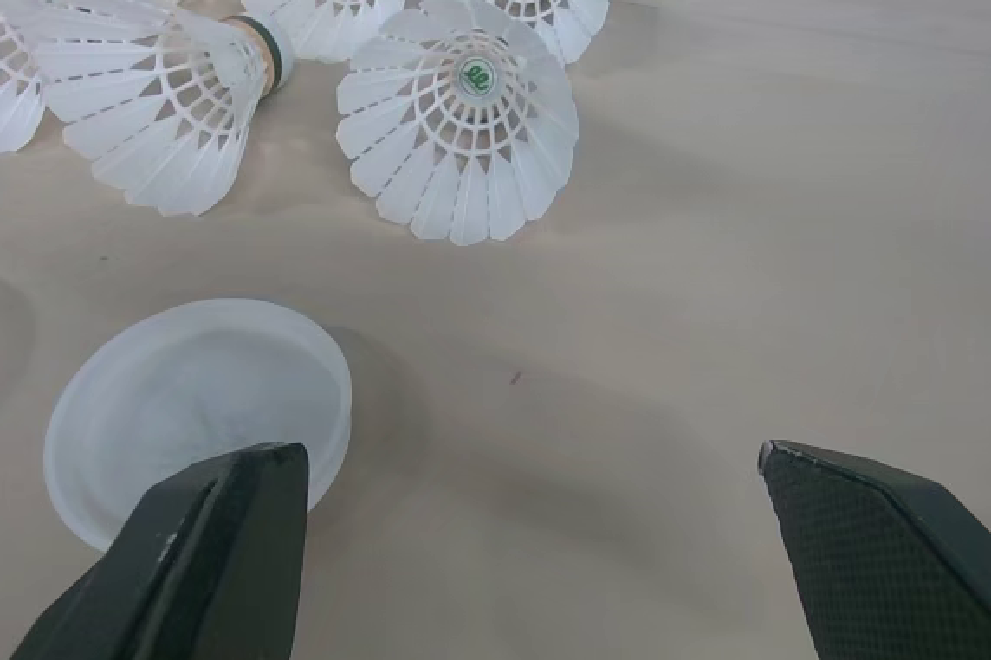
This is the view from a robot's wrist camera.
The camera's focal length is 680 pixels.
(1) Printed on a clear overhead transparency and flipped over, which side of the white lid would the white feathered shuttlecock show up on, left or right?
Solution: left
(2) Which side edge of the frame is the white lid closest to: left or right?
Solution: left
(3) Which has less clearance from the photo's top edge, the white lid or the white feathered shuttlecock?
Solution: the white feathered shuttlecock
